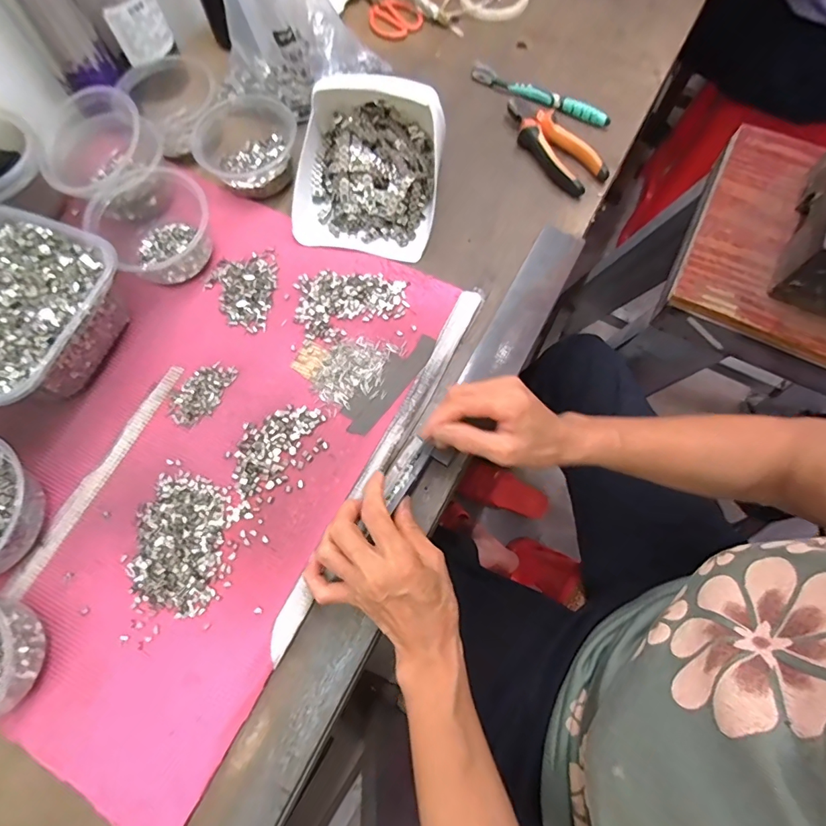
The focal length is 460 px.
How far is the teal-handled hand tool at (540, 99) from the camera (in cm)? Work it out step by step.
Opposite edges: (471, 70), (610, 122)
Physical size across the view ≈ 18.7 cm
Apparent size = √((610 - 471)² + (122 - 70)²) = 148 px
Distance = focal length · physical size / apparent size = 460 · 18.7 / 148 = 58.1 cm
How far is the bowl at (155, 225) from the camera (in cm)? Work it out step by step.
Opposite edges: (82, 224), (209, 224)
Physical size across the view ≈ 13.3 cm
Apparent size = 209 - 82 = 127 px
Distance = focal length · physical size / apparent size = 460 · 13.3 / 127 = 48.2 cm
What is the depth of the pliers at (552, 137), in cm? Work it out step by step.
Opposite edges: (518, 100), (602, 182)
Physical size across the view ≈ 13.9 cm
Apparent size = √((602 - 518)² + (182 - 100)²) = 117 px
Distance = focal length · physical size / apparent size = 460 · 13.9 / 117 = 54.6 cm
